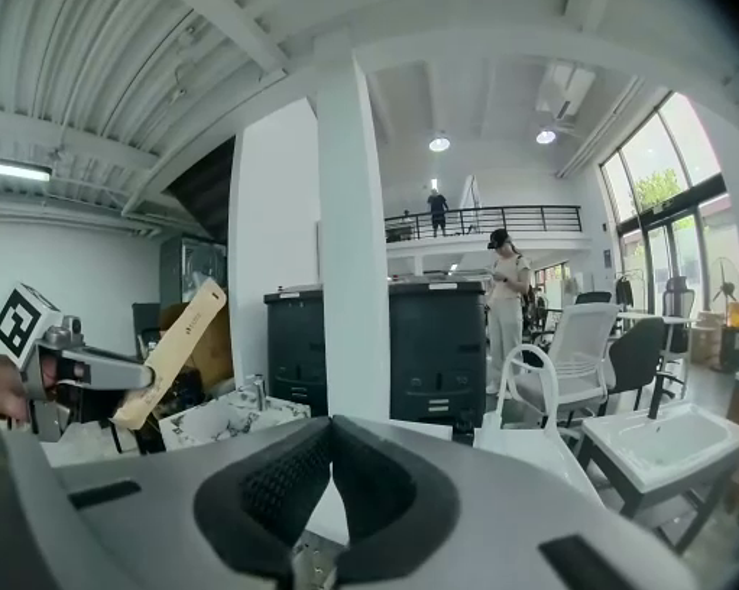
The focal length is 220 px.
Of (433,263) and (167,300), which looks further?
(433,263)

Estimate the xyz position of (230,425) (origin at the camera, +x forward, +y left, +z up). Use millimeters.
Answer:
(839, 675, -655)

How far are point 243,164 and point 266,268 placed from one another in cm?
81.5

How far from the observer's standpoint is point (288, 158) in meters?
1.849

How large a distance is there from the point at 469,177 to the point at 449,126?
143.3 cm

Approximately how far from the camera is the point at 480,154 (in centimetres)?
503.1

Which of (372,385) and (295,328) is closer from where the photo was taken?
(372,385)

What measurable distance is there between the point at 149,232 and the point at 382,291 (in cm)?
394.0

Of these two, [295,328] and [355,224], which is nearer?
[355,224]

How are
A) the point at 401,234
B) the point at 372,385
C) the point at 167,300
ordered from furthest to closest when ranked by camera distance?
the point at 401,234 > the point at 167,300 > the point at 372,385

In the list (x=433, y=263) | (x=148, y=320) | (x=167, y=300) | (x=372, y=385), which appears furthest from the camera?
(x=433, y=263)

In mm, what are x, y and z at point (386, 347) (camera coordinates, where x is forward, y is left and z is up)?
(923, -77, -225)

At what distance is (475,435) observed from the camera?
57.5 cm

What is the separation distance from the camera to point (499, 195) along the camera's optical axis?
5215mm

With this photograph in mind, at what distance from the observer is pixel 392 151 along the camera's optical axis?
5.298m

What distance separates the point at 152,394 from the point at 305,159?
102.11 inches

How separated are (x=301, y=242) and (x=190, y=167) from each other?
1381 mm

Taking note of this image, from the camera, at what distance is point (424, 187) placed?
5.566 m

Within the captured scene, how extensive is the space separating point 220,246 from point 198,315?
234.0cm

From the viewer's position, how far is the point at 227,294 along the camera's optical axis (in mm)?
1300

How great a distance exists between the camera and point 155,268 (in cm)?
266.5

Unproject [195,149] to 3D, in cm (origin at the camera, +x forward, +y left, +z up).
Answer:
(135.4, 143.8, 131.6)

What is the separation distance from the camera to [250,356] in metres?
1.321
